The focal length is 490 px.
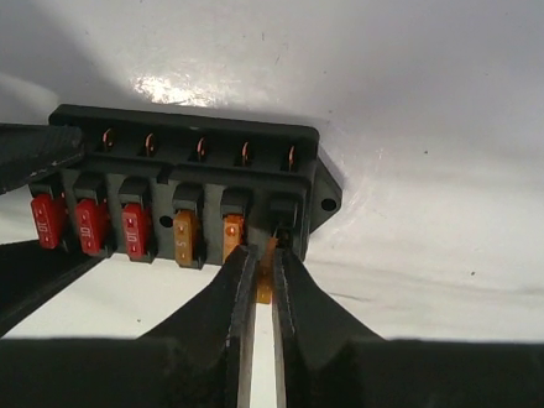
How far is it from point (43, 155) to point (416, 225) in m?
0.128

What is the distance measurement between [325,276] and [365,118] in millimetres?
73

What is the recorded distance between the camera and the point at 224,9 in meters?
0.144

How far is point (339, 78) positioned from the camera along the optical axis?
0.495 ft

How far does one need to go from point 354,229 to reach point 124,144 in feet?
0.292

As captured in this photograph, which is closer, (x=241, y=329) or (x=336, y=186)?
(x=241, y=329)

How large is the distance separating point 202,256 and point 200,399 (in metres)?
0.125

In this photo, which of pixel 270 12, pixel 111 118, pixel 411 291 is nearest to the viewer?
pixel 270 12

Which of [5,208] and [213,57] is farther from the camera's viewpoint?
[5,208]

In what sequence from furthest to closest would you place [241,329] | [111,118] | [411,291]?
[411,291] → [111,118] → [241,329]

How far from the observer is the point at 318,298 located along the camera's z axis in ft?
0.324

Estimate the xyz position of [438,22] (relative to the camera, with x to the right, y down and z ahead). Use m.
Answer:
(0.047, -0.052, 0.137)

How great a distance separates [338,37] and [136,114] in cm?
7.2

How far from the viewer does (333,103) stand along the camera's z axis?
0.156 meters

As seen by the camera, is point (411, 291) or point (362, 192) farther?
point (411, 291)

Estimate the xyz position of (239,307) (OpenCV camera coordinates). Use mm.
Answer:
(-6, 20, 93)

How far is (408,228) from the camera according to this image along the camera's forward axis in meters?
0.181

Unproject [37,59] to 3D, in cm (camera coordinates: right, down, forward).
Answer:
(-7.9, -4.9, 16.3)

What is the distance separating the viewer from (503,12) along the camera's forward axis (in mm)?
133

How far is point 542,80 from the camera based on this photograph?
14.2cm

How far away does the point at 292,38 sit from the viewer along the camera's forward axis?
0.146 meters

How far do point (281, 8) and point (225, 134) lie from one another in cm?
4.3

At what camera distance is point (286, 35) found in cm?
14.5
